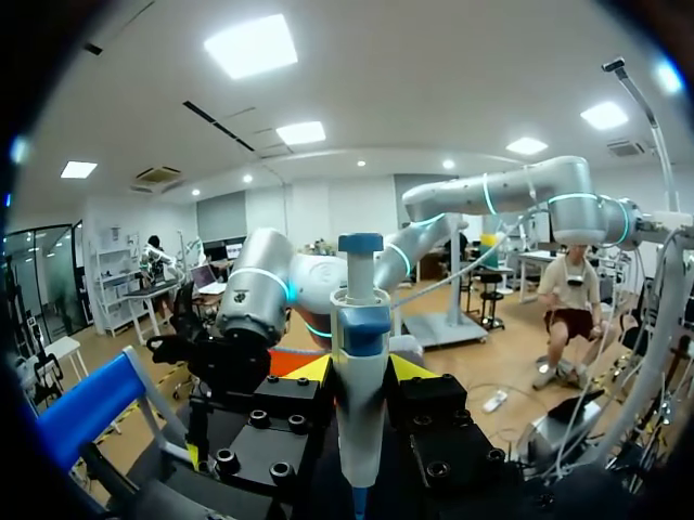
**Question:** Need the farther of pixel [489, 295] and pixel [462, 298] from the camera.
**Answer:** pixel [462, 298]

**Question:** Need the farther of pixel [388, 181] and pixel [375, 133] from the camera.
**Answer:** pixel [388, 181]

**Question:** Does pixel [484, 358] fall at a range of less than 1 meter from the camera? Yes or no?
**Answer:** No

